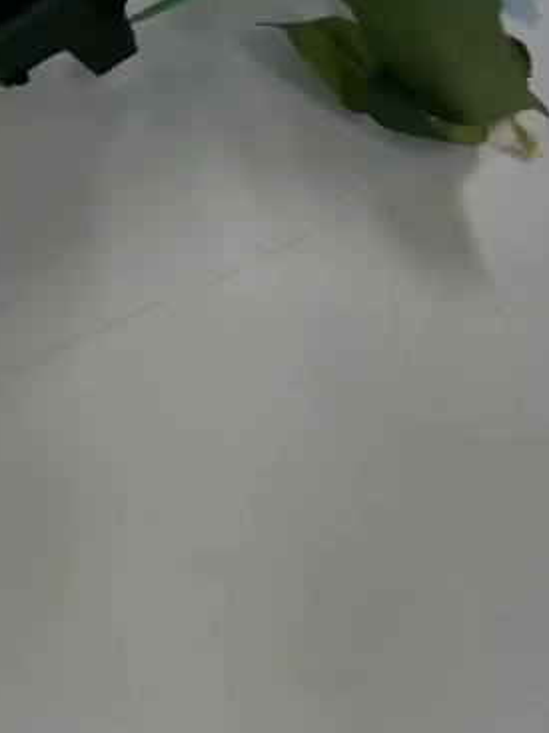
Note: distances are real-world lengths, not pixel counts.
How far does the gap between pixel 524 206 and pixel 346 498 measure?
0.128m

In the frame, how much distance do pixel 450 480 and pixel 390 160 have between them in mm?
125

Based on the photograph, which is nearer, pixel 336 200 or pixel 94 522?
pixel 94 522

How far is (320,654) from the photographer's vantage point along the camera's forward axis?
24.7cm

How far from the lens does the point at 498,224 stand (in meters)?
0.298

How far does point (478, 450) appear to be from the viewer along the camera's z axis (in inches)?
10.58

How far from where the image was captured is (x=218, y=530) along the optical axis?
261 mm

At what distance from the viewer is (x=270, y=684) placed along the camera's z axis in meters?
0.244

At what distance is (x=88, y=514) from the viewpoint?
264 millimetres

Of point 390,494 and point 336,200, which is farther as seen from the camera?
point 336,200

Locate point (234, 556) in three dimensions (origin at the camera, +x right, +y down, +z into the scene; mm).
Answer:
(-13, 63, 258)

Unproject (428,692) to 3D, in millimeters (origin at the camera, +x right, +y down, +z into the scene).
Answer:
(47, 101, 243)

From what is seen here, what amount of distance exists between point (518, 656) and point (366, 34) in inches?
8.98

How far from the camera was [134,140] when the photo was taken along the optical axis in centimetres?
31.7

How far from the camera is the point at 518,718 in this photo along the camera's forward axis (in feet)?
0.786

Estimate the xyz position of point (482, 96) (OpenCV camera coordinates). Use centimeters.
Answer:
(7.4, -9.6, 29.3)

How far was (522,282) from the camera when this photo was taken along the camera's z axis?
28.9cm

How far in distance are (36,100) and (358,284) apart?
15.7 cm

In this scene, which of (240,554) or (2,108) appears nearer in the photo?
(240,554)

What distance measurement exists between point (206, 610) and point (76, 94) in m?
0.216

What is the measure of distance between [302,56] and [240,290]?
4.18 inches
